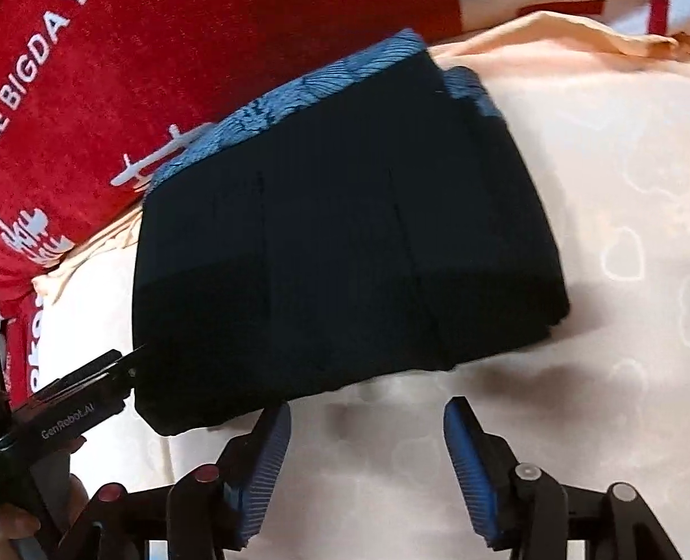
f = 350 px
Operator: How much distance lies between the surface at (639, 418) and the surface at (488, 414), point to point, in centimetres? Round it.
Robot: 9 cm
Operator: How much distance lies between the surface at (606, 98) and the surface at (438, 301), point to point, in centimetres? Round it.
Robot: 20 cm
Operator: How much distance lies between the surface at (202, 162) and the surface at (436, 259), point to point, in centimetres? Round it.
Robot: 18 cm
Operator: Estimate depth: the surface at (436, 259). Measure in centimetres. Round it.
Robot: 14 cm
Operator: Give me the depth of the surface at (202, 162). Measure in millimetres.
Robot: 227 mm
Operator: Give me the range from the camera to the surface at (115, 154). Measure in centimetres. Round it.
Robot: 27 cm
